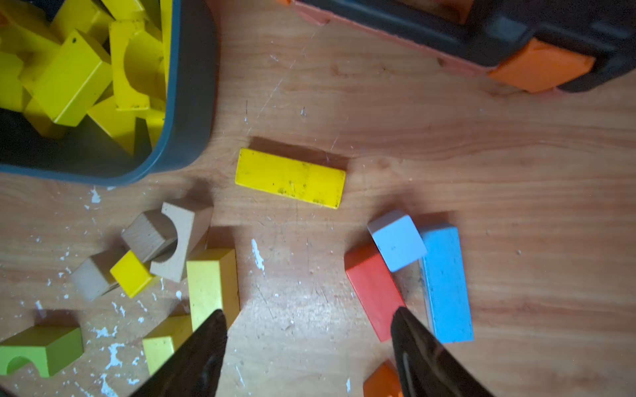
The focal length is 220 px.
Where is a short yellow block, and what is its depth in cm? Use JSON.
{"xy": [272, 174], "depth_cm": 18.4}
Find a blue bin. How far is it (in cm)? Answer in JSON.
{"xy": [87, 141], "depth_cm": 21.8}
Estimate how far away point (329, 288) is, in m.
0.201
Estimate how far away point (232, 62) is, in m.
0.196
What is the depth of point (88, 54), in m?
0.161
